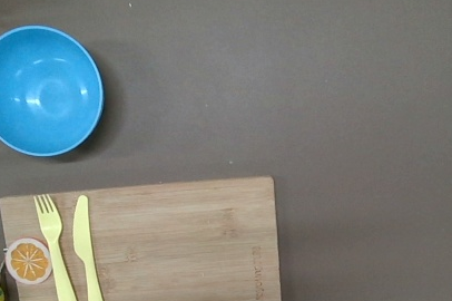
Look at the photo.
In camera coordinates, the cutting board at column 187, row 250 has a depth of five hundred twenty-six millimetres.
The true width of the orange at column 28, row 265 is fifty-three millimetres.
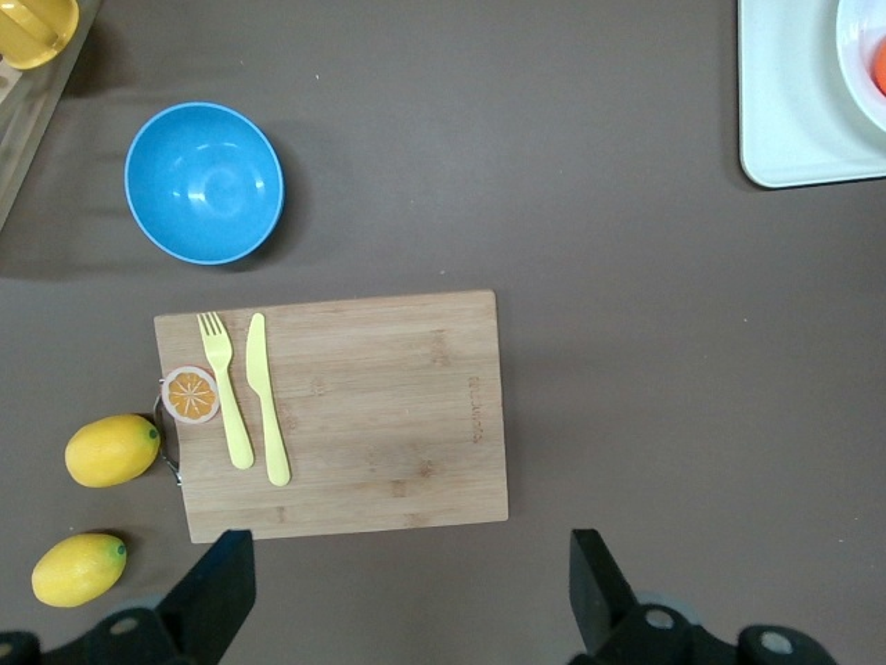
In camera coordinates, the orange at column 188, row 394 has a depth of five hundred twenty-three millimetres.
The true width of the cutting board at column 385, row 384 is three hundred twenty-three millimetres.
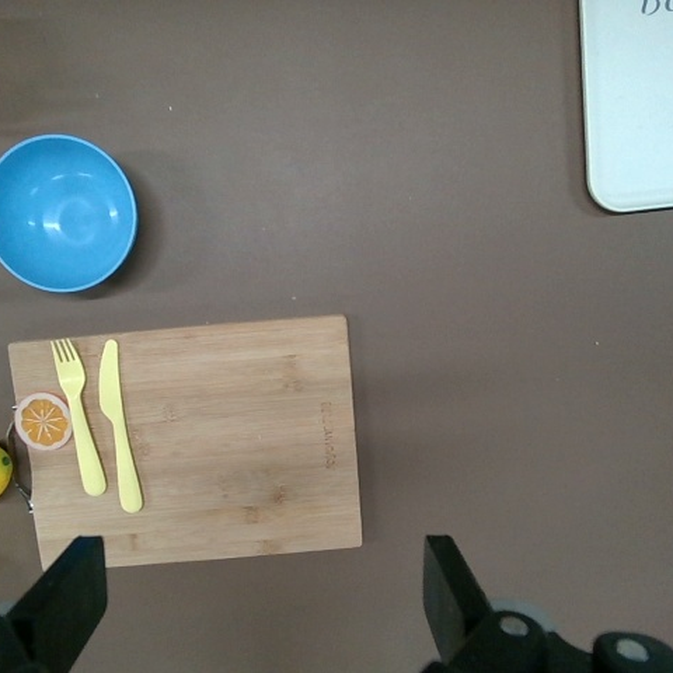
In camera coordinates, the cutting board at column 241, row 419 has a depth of five hundred thirty-five millimetres.
